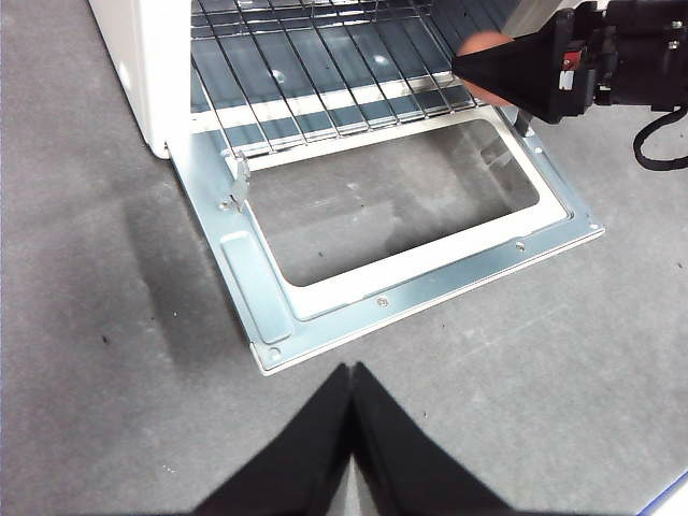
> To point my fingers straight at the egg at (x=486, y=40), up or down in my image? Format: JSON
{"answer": "up"}
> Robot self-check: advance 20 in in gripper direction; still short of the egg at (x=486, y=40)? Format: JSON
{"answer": false}
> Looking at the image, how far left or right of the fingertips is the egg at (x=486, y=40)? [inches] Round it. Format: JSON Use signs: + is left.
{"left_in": -4}
